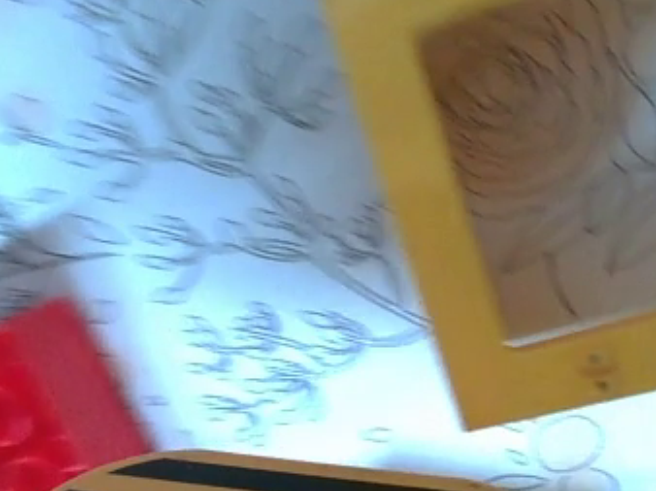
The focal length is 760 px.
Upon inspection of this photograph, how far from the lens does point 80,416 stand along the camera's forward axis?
0.143m

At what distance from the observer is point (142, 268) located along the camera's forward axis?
151 millimetres

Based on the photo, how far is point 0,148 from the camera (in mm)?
153

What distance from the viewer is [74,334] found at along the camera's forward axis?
6.00 inches

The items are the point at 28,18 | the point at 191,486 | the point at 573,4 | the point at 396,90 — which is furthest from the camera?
the point at 28,18

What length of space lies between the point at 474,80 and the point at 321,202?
0.033 m

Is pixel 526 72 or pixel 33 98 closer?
pixel 526 72

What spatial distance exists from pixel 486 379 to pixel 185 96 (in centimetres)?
7.6

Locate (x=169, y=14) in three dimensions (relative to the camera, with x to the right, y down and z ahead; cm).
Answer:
(-2.8, -4.1, 13.9)

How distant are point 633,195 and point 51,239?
11.1 centimetres

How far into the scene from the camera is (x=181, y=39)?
139 mm

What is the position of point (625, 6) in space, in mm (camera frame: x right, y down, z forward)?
(45, -36, 121)

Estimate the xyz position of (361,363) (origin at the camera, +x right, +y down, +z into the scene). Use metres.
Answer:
(0.006, 0.023, 0.144)

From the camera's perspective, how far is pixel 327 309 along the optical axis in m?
0.144

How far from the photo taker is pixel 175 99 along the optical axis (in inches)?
5.58

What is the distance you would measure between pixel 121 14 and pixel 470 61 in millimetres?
63

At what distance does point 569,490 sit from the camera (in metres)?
0.140

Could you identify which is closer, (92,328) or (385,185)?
(385,185)

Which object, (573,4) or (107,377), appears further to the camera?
(107,377)

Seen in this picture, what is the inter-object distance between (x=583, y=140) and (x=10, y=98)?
0.351ft

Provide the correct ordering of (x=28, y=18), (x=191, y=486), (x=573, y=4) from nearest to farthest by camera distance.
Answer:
1. (x=191, y=486)
2. (x=573, y=4)
3. (x=28, y=18)

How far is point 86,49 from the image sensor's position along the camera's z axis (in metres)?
0.144

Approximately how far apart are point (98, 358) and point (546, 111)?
99 millimetres
